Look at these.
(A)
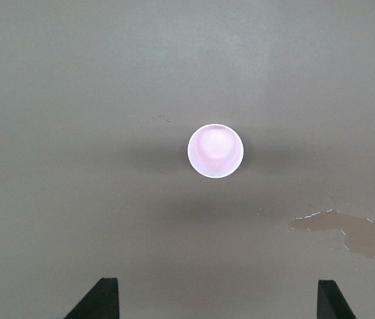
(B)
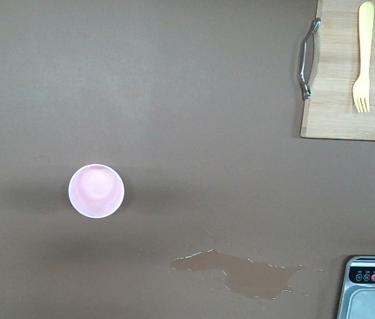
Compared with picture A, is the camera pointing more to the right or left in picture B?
Right

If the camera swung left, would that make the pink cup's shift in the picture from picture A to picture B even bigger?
No

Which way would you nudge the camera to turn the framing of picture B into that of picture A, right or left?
Left

